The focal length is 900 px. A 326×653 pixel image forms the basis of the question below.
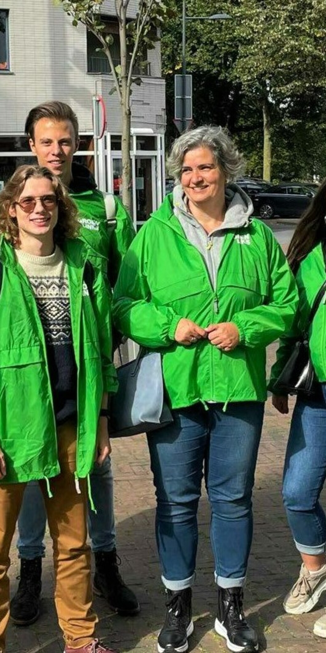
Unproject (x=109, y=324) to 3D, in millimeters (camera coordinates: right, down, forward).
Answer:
(-208, -9, 3465)

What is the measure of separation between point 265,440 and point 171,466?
339 cm

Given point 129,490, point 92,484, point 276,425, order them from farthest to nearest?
point 276,425 → point 129,490 → point 92,484

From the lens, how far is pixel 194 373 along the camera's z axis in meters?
3.52

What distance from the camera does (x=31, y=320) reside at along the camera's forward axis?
3178 millimetres

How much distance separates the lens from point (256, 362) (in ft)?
11.9

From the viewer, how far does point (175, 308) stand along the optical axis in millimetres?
3539

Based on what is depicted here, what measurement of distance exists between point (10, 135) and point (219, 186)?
20300 millimetres

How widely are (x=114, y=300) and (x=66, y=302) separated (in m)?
0.43

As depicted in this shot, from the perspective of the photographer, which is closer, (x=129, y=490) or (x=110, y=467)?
(x=110, y=467)

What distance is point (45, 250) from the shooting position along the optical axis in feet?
10.8

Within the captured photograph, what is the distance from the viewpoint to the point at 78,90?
23.5 metres

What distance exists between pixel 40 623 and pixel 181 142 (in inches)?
83.9

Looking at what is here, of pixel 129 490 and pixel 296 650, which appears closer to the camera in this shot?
pixel 296 650

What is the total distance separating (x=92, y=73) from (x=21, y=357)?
21424mm

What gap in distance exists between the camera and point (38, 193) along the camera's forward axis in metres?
3.24

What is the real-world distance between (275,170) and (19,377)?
45597 mm

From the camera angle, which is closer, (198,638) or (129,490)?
(198,638)

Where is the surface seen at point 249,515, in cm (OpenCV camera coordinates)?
(36, 78, 371)

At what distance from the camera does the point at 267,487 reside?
579 centimetres

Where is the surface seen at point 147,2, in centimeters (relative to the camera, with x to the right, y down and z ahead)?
(-25, -517, 1434)

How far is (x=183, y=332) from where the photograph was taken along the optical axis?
341 centimetres

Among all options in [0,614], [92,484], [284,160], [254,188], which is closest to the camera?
[0,614]
